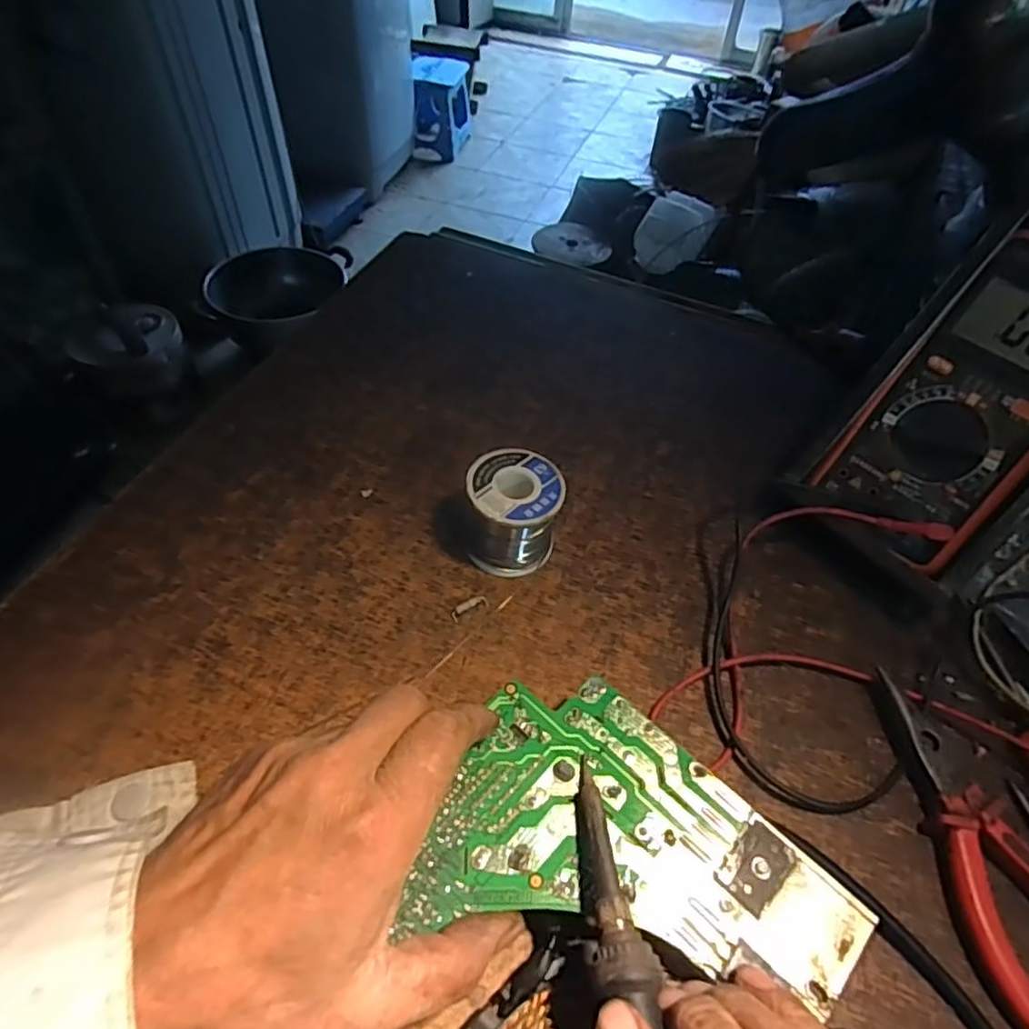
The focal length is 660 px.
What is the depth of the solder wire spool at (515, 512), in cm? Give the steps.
Edges: (513, 448), (513, 578)
True size: about 7.3 cm
Size in the image = 578 - 448 = 130 px
Distance from the camera = focal length * true size / size in the image = 660 * 7.3 / 130 = 37.1 cm
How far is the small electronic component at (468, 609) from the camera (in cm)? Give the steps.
Edges: (451, 617), (485, 596)
True size: about 2.2 cm
Size in the image = sqrt((485 - 451)^2 + (617 - 596)^2) = 40 px
Distance from the camera = focal length * true size / size in the image = 660 * 2.2 / 40 = 36.3 cm
